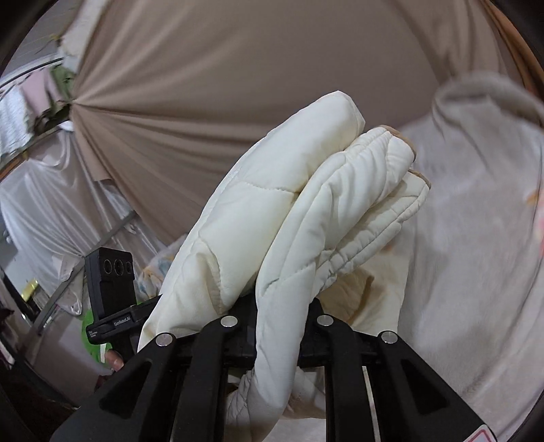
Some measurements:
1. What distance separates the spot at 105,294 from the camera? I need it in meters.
Approximately 0.182 m.
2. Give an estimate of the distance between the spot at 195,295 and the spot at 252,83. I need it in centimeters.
I get 54.3 cm.
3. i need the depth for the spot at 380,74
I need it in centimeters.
It's 37.0 cm away.
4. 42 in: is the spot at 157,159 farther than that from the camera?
no
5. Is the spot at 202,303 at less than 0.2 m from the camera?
yes
